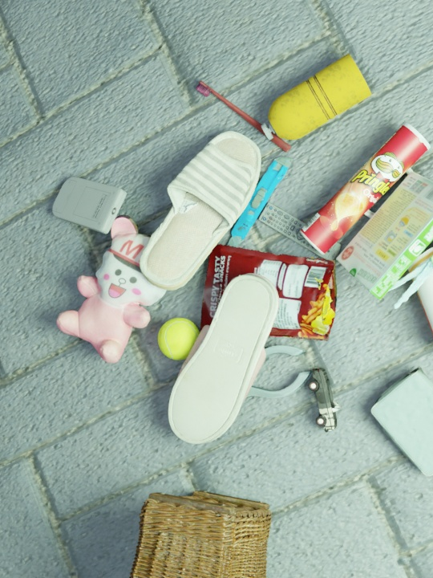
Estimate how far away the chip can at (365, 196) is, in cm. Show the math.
Edges: (419, 132), (309, 244)
Physical span across the line of sight ~ 22.5 cm
Span in pixels = sqrt((419 - 309)**2 + (244 - 132)**2) = 157 px
Focal length ~ 740 px
Distance from the camera = focal length * physical span / span in pixels = 740 * 22.5 / 157 = 106.1 cm
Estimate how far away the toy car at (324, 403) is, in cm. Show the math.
Edges: (315, 367), (331, 430)
Physical span across the line of sight ~ 9.4 cm
Span in pixels = sqrt((331 - 315)**2 + (430 - 367)**2) = 65 px
Distance from the camera = focal length * physical span / span in pixels = 740 * 9.4 / 65 = 107.0 cm
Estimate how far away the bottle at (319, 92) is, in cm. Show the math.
Edges: (271, 127), (361, 72)
Physical span across the line of sight ~ 15.7 cm
Span in pixels = sqrt((361 - 271)**2 + (127 - 72)**2) = 105 px
Distance from the camera = focal length * physical span / span in pixels = 740 * 15.7 / 105 = 110.6 cm
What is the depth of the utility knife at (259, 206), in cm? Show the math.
Edges: (285, 157), (229, 245)
Physical span across the line of sight ~ 16.2 cm
Span in pixels = sqrt((285 - 229)**2 + (245 - 157)**2) = 104 px
Distance from the camera = focal length * physical span / span in pixels = 740 * 16.2 / 104 = 115.3 cm
